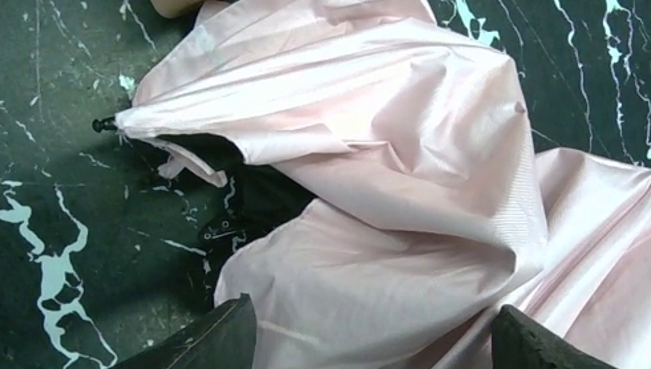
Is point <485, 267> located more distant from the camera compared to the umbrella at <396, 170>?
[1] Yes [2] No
[2]
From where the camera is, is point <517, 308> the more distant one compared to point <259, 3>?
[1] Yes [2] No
[2]
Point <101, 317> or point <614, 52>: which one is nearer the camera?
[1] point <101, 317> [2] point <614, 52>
[1]
